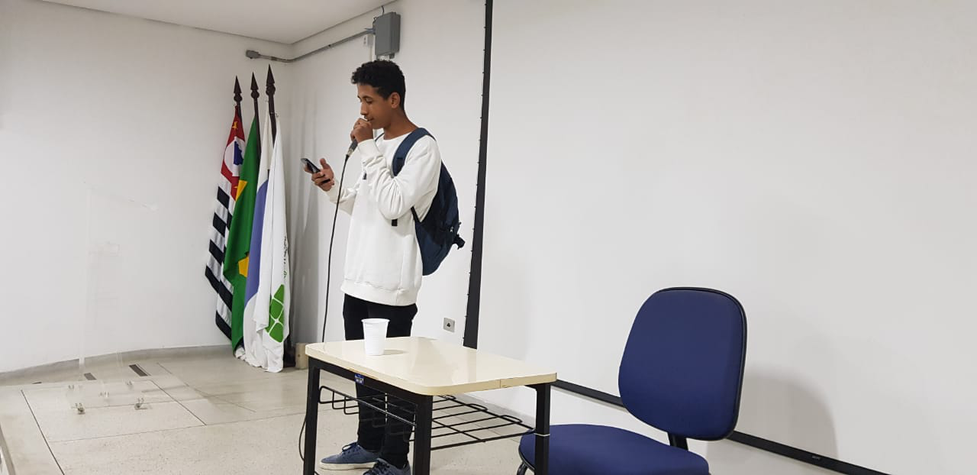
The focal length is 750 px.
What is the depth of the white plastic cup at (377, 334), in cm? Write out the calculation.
Opposite edges: (375, 318), (375, 356)
Real size ≈ 10.2 cm
Apparent size = 356 - 318 = 38 px
Distance from the camera = focal length · real size / apparent size = 750 · 10.2 / 38 = 201.3 cm
